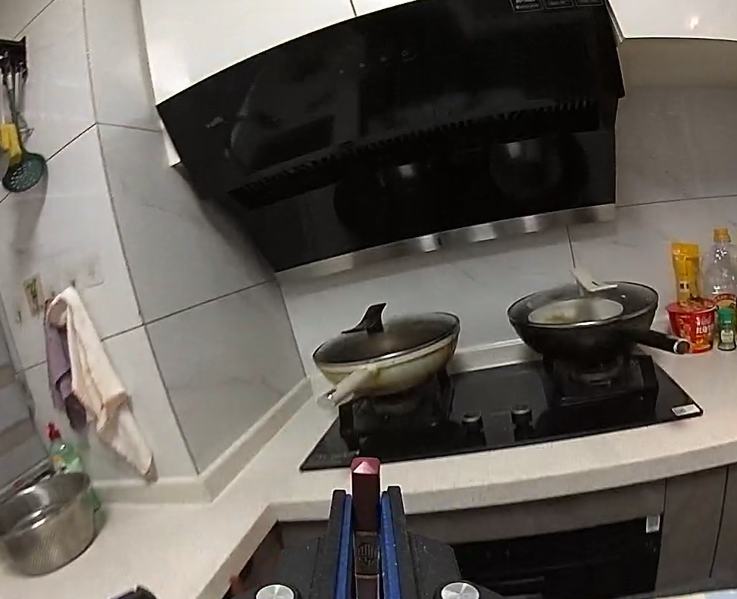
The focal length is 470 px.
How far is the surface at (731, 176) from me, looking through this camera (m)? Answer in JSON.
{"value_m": 0.963}
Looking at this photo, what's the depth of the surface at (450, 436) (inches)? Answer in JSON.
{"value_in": 32.9}
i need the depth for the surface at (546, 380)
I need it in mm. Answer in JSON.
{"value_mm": 963}
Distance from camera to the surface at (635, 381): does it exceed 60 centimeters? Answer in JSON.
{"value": true}
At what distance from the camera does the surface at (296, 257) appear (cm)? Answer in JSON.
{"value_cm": 121.3}
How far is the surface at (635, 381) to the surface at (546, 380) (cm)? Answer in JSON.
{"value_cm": 20.6}
